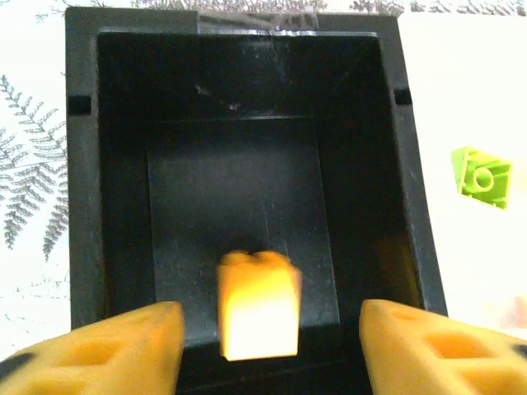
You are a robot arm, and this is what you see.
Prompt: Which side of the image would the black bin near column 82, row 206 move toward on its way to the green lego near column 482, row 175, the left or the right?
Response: right

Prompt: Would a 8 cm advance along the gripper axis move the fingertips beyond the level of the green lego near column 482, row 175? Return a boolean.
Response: false

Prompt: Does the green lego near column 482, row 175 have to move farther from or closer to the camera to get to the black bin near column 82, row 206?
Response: closer

